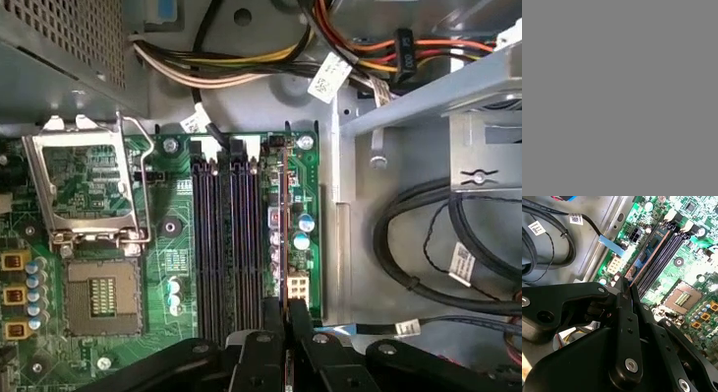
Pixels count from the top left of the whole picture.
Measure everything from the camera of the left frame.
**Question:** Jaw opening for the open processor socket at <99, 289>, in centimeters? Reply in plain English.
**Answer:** The true width of the open processor socket at <99, 289> is 4.0cm.

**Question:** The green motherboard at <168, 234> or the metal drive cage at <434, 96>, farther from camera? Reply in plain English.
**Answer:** Between the green motherboard at <168, 234> and the metal drive cage at <434, 96>, the greater distance from the camera belongs to the green motherboard.

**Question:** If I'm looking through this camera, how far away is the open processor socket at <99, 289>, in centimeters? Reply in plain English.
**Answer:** The open processor socket at <99, 289> sits 20.7cm from the camera.

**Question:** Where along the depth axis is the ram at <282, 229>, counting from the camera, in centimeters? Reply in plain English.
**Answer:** The depth of the ram at <282, 229> is 20.3cm.

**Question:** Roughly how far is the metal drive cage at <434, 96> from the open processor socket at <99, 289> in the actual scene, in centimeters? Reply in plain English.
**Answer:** The open processor socket at <99, 289> lies at a distance from the metal drive cage at <434, 96> of about 18.5cm.

